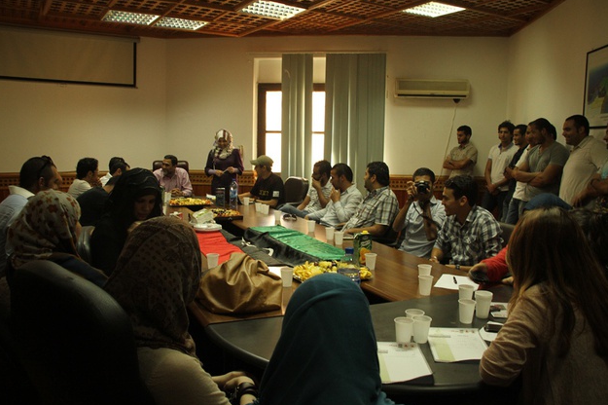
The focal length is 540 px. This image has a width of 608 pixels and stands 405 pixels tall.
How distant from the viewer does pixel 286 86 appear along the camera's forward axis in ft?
25.9

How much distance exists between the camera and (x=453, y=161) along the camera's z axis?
7351 mm

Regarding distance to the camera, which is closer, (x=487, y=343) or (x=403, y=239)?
(x=487, y=343)

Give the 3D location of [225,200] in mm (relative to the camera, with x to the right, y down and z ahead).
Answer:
(-870, -27, 5902)

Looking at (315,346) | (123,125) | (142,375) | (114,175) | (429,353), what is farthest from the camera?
(123,125)

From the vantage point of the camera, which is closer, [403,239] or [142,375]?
[142,375]

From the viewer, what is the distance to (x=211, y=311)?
213 centimetres

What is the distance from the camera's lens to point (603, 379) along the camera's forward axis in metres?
1.47

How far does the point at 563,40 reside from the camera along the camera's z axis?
5.68 meters

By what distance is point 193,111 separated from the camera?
8.29 metres

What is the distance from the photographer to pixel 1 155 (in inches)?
289

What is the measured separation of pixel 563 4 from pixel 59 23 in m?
6.34

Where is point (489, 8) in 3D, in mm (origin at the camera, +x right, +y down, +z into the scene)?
(2083, -2176, 6018)

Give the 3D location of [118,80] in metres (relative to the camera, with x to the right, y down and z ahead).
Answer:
(-2.77, -1.82, 7.98)

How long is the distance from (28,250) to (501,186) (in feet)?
17.8

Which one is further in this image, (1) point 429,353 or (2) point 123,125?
(2) point 123,125

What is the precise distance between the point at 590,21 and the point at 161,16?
4.67 m

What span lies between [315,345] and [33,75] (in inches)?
300

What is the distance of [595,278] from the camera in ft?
5.09

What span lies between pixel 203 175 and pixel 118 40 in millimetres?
2324

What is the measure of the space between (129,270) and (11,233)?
118cm

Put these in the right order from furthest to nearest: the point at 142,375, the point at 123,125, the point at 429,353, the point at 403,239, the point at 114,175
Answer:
1. the point at 123,125
2. the point at 114,175
3. the point at 403,239
4. the point at 429,353
5. the point at 142,375

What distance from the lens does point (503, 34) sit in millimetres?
7451
